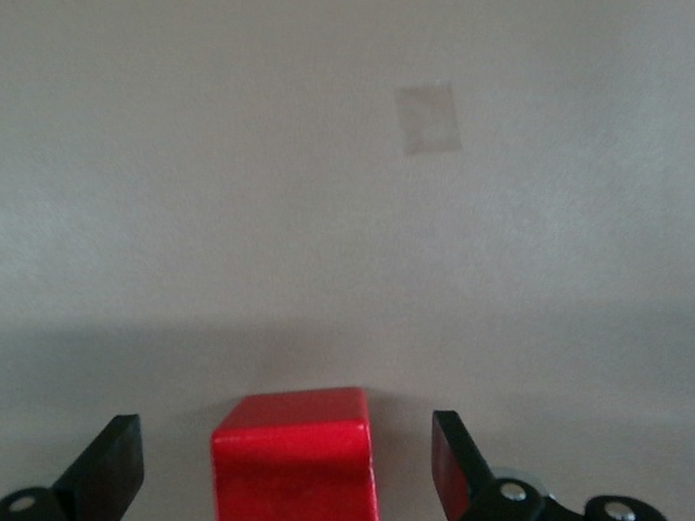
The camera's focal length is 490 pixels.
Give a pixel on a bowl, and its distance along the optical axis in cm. I can't see the bowl here.
